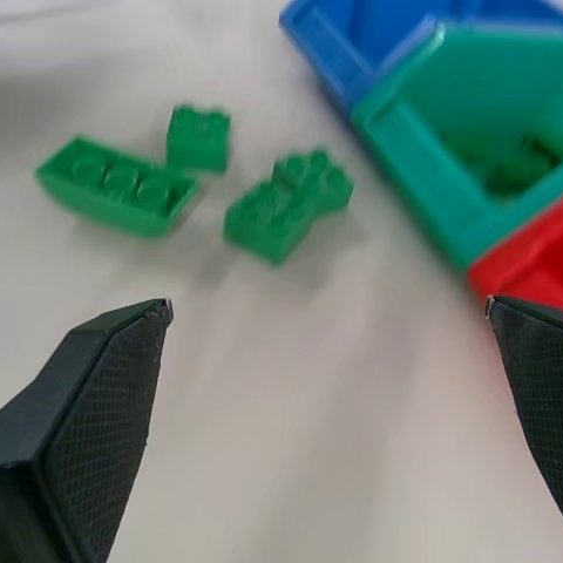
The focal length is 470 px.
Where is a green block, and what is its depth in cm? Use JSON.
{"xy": [120, 190], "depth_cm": 19.8}
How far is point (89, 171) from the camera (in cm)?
20.4
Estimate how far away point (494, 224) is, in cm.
19.8
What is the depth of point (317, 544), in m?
0.144
